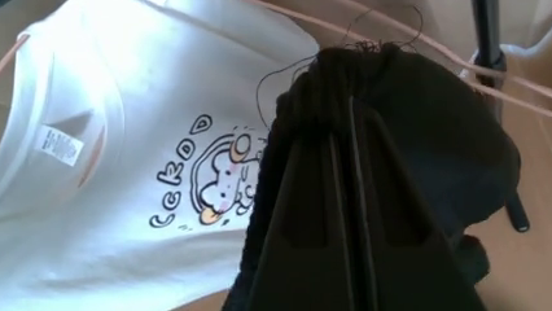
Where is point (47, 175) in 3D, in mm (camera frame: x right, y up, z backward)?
(-220, -18, -424)

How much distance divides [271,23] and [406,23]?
46.8cm

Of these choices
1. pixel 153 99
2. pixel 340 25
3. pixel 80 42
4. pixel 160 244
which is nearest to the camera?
pixel 80 42

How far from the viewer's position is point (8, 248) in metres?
0.413

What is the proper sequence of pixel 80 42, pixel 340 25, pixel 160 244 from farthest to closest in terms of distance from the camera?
pixel 340 25
pixel 160 244
pixel 80 42

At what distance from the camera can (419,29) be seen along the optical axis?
0.938 m

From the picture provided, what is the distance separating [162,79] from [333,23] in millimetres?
406

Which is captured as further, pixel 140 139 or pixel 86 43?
pixel 140 139

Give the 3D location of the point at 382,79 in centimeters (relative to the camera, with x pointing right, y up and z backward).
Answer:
(3.5, 2.5, -13.5)

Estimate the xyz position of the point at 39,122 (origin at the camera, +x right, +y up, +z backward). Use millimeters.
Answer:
(-218, 31, -403)

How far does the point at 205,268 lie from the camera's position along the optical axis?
64.7cm

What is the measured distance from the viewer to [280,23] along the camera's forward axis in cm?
58.0

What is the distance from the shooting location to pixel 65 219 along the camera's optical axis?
1.493ft

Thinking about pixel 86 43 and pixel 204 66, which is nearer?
pixel 86 43

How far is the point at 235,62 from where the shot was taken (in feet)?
1.875

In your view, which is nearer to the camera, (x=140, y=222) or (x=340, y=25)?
(x=140, y=222)

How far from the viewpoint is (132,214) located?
53.0 cm

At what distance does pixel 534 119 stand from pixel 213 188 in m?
0.923

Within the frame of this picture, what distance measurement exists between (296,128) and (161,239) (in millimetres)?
520

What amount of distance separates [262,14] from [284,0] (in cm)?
12.2

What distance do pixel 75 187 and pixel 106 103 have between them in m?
0.093

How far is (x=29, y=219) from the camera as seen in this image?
1.386ft

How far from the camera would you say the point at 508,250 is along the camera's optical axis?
1076 millimetres
